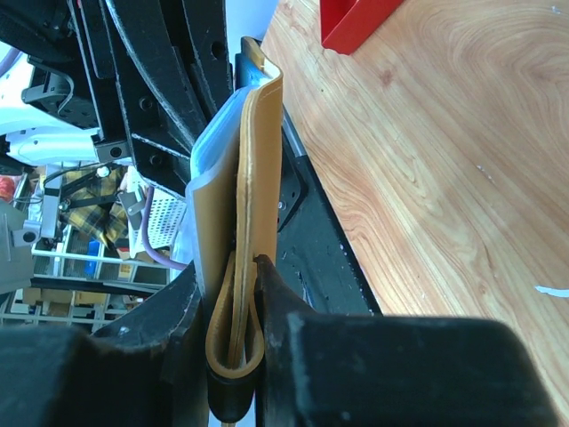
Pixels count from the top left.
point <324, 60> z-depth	42.1cm
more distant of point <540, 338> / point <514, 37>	point <514, 37>
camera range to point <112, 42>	15.6cm
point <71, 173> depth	79.8cm
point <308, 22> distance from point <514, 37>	29.9cm
